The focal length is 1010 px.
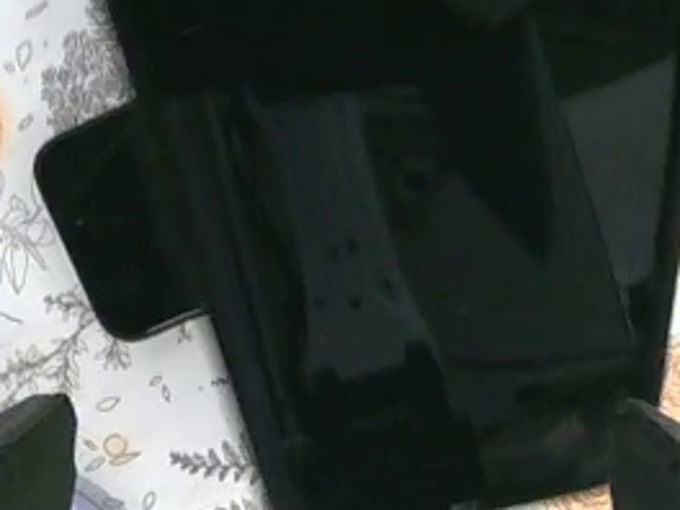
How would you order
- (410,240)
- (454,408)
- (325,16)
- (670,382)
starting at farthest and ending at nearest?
(670,382) → (454,408) → (410,240) → (325,16)

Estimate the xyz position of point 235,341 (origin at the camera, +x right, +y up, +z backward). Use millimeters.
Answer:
(-16, -13, -152)

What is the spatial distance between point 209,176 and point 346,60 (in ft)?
0.078

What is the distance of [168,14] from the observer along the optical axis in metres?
0.118

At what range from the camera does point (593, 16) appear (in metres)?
0.128

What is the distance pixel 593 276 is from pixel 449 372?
27 millimetres

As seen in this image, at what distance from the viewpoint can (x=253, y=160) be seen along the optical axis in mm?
132

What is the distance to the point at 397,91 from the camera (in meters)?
0.129

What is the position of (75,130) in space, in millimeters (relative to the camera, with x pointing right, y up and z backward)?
(-84, 40, -322)

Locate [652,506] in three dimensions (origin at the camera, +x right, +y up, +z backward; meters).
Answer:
(0.040, -0.032, -0.127)

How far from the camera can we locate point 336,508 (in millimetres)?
178

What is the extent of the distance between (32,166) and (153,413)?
9.1cm

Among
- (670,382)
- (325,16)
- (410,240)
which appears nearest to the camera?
(325,16)

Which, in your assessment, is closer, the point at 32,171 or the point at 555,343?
the point at 555,343

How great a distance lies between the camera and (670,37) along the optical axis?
131 mm

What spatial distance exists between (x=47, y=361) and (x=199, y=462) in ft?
0.199

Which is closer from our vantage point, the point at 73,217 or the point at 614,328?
the point at 614,328

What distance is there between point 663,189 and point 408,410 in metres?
0.054

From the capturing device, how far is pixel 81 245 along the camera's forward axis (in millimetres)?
322

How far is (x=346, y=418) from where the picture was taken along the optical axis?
0.164 meters

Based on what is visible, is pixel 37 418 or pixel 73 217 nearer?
pixel 37 418

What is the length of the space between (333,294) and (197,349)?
0.622 feet

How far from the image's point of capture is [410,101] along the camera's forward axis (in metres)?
0.130
